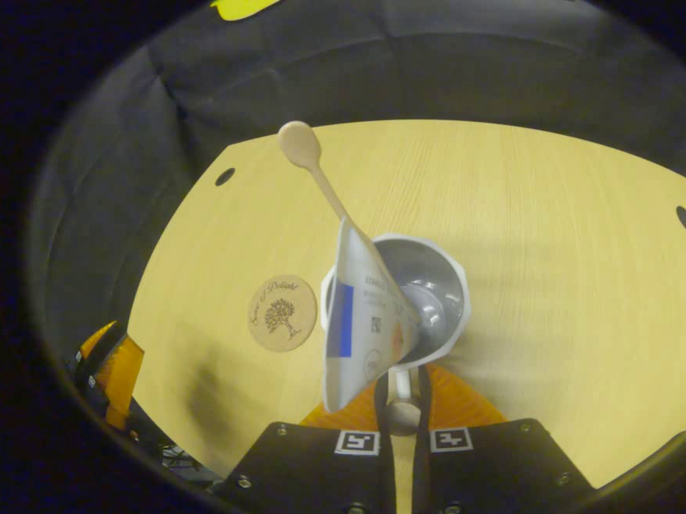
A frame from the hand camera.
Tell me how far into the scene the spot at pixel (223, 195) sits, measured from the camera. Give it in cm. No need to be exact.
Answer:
46 cm
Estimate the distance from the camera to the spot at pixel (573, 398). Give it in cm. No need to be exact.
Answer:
12 cm
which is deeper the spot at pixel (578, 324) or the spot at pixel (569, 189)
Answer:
the spot at pixel (569, 189)
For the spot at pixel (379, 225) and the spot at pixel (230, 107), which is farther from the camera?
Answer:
the spot at pixel (230, 107)
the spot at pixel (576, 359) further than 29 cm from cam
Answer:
no
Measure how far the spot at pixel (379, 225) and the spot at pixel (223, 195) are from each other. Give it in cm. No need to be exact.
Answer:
36 cm
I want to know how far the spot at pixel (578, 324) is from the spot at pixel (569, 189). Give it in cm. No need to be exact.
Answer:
20 cm
